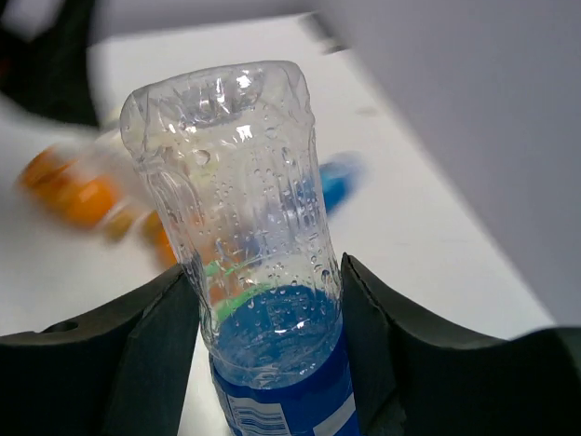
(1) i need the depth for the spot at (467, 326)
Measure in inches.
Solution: It's 20.9 in away.
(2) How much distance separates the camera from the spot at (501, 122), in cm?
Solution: Its depth is about 53.9 cm.
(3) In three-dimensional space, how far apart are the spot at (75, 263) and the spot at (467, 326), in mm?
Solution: About 533 mm apart.
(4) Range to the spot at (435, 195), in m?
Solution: 0.640 m.
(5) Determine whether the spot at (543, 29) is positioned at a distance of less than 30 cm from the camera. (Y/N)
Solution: N
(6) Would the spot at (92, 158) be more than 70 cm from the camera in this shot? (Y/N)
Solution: N
